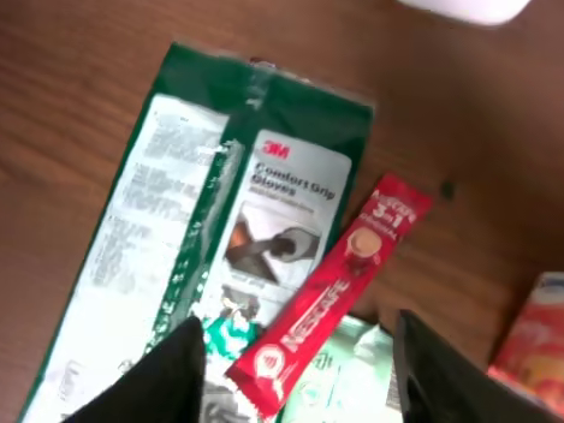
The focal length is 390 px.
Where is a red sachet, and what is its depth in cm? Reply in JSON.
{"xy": [265, 373], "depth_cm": 20.0}
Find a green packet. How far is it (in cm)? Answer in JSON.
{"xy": [217, 230], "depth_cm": 21.9}
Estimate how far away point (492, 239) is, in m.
0.248
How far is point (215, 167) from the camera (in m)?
0.227
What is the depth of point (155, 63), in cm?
24.9
